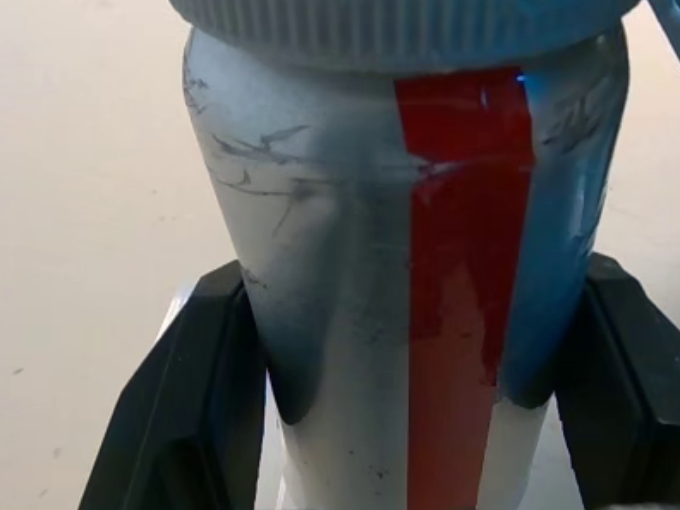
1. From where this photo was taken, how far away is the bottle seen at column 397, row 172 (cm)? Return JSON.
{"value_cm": 7.2}
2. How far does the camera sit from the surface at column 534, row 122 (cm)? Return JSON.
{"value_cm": 7.2}
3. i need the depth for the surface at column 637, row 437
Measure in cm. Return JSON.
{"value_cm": 8.4}
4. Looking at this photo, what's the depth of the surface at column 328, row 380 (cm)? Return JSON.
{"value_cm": 9.9}
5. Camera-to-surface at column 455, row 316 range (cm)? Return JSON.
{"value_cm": 8.6}
